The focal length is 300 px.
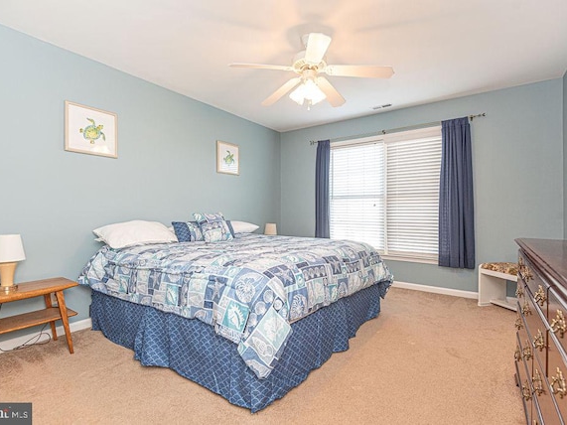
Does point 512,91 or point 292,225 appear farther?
point 292,225

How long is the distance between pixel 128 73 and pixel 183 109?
74 cm

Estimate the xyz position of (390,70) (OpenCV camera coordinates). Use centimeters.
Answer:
(82, -109, 234)

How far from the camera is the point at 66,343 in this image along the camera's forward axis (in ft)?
8.55

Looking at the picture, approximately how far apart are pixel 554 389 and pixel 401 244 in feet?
12.0

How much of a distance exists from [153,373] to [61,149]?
2183 millimetres

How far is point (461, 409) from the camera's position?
1755 millimetres

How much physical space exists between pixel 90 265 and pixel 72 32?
2.03 meters

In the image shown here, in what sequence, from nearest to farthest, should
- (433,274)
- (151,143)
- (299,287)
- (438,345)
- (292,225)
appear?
(299,287), (438,345), (151,143), (433,274), (292,225)

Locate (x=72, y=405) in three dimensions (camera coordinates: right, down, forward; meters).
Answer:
(-1.24, 1.14, 1.77)

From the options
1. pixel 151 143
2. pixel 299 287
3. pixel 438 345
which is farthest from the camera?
pixel 151 143

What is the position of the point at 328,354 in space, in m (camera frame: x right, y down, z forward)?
(0.34, 1.10, 2.34)

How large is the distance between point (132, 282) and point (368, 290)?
2212 mm

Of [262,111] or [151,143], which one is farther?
[262,111]

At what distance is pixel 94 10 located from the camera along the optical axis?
2267mm

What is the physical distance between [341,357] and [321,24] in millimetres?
2620

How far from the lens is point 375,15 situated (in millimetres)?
2305

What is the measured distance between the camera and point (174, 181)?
3.81 m

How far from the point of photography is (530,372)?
145 centimetres

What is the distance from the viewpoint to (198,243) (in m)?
3.16

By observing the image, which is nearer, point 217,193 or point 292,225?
point 217,193

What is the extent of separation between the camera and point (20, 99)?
2565 mm

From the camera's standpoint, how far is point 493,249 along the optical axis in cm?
386
